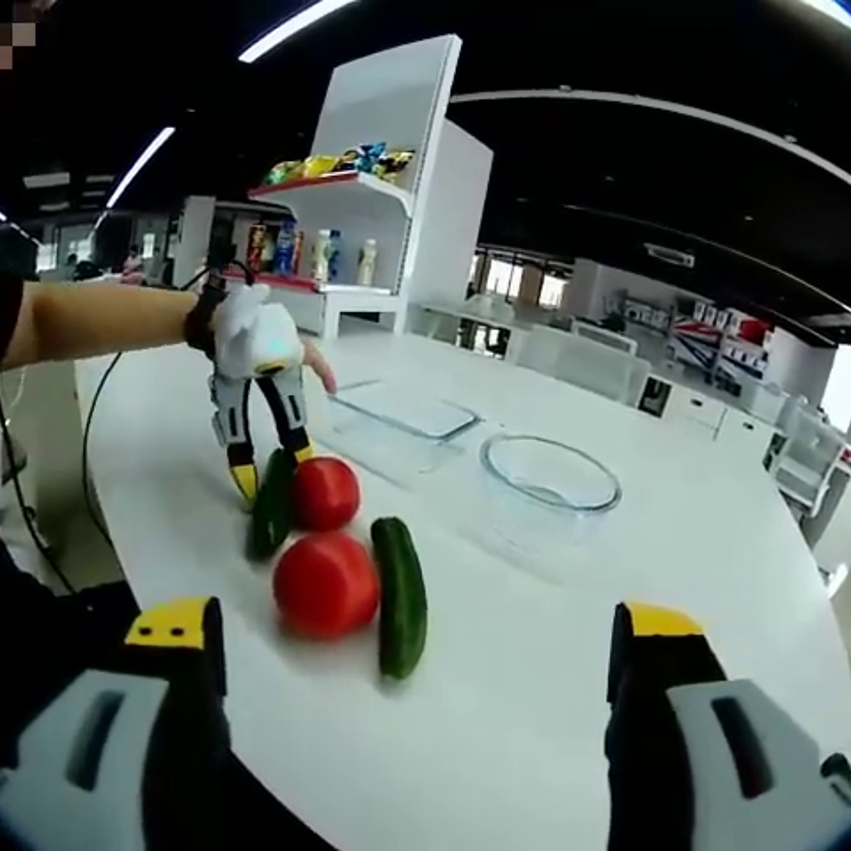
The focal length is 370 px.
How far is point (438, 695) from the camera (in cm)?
20.0
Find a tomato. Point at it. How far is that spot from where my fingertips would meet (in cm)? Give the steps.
Where the fingertips would meet: at (446, 578), depth ≈ 12.8 cm
Tomato: at (327, 491), depth ≈ 32.8 cm
Forward = object depth − fingertip depth = 32.8 − 12.8 = 20.0 cm
Right of the fingertips ≈ -9.1 cm
Down from the fingertips ≈ 0.4 cm
Total distance = √(forward² + right² + down²) = √(20.0² + (-9.1)² + 0.4²) = 22.0 cm
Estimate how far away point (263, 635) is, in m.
0.22
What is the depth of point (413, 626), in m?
0.23
